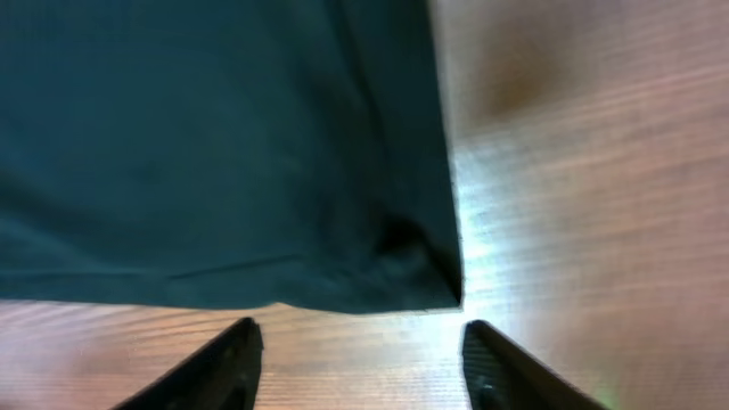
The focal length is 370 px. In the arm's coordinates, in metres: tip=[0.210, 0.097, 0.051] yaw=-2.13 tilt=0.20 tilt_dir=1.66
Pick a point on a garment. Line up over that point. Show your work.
Garment: at (226, 181)
Spot straight below the gripper: (386, 210)
Error right in the picture ≈ -0.068 m
Error up in the picture ≈ 0.006 m
Picture right, in the arm's axes = (cos(yaw), sin(yaw)) = (cos(-2.13), sin(-2.13)) = (-0.531, -0.848)
Picture up, in the arm's axes = (-sin(yaw), cos(yaw)) = (0.848, -0.531)
Move = error right · picture right + error up · picture up = -0.068 · (-0.531, -0.848) + 0.006 · (0.848, -0.531) = (0.041, 0.054) m
Goal = tip + move = (0.210, 0.097) + (0.041, 0.054) = (0.251, 0.151) m
Distance to move = √(0.041² + 0.054²) = 0.068 m
Lined up before the move (within 0.02 m)? 0.068 ≥ 0.02, so no
